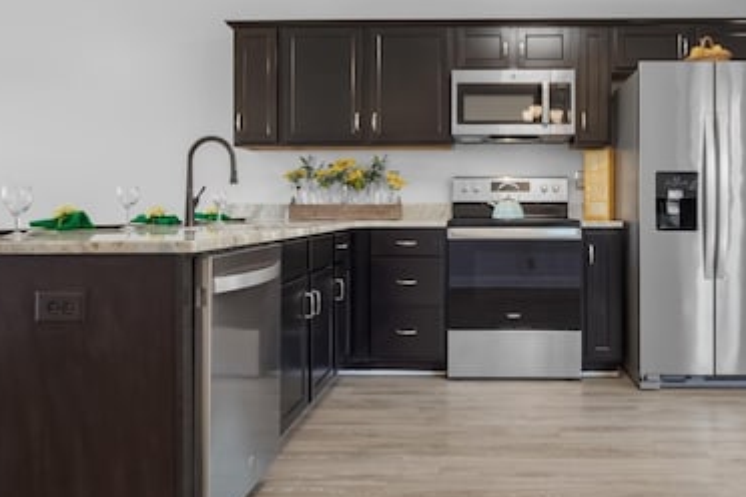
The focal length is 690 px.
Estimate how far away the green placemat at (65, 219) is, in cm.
214.6
